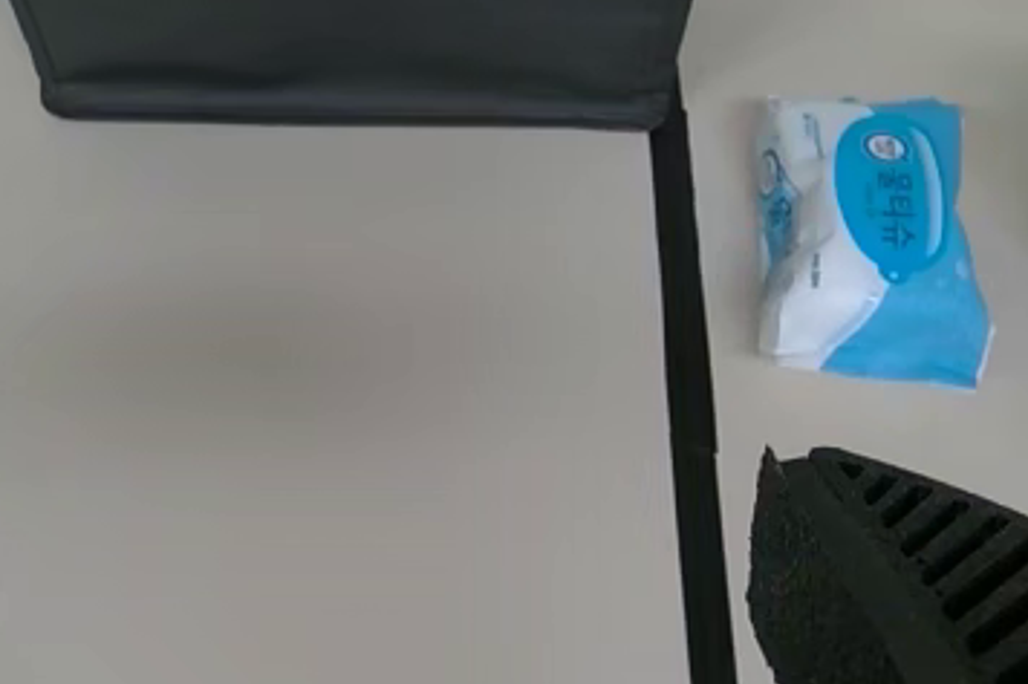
Side to side, the width of the wipes pack is about 88 mm.
From the lens, the wipes pack is about 453 mm away.
